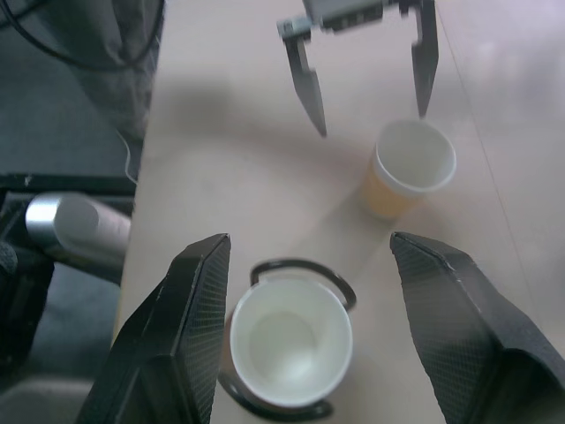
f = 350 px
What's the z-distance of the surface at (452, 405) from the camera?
around 7.0 cm
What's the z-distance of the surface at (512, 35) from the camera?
around 46.8 cm
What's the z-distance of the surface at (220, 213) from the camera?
around 34.2 cm
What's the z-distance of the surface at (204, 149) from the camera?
around 36.7 cm
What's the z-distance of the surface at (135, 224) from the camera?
around 33.1 cm
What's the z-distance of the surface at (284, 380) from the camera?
around 28.1 cm
